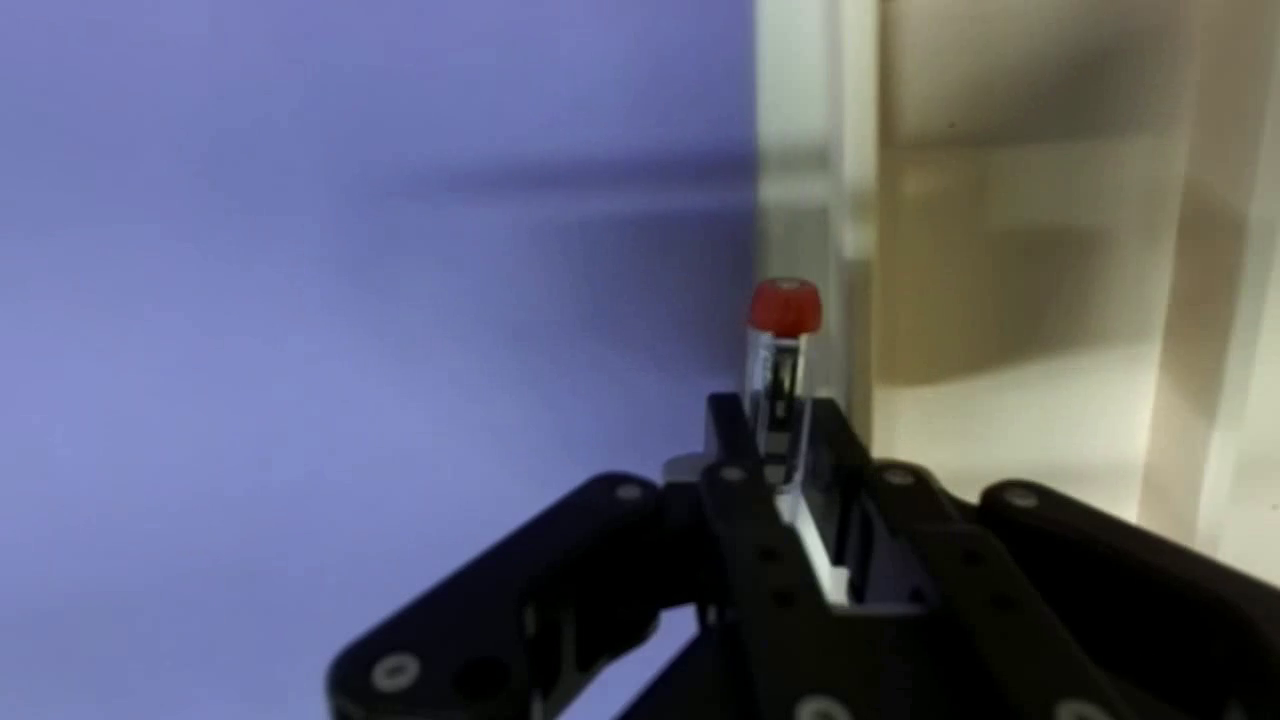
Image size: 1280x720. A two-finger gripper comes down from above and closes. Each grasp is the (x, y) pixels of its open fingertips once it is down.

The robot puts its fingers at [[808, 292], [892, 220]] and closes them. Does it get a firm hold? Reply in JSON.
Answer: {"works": false, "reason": "slips"}

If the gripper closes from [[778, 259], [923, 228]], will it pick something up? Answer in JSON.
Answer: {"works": true}

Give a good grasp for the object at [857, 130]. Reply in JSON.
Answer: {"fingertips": [[787, 216], [916, 207]]}

